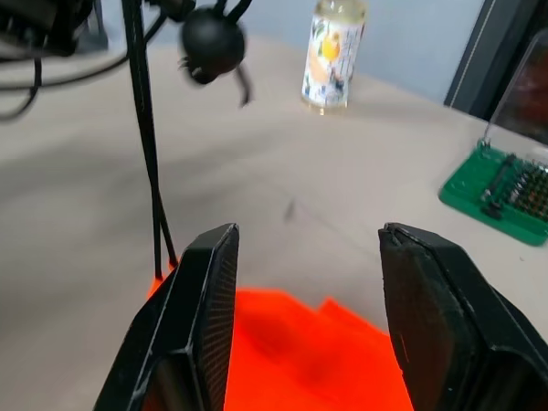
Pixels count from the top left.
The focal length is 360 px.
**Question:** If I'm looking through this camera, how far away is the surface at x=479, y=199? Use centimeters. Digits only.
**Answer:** 35

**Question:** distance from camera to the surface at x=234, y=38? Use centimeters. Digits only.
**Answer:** 11

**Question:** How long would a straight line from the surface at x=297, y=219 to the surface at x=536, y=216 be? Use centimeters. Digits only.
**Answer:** 23

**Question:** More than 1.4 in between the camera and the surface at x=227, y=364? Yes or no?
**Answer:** Yes

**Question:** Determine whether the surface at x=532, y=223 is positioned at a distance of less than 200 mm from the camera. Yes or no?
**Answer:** No

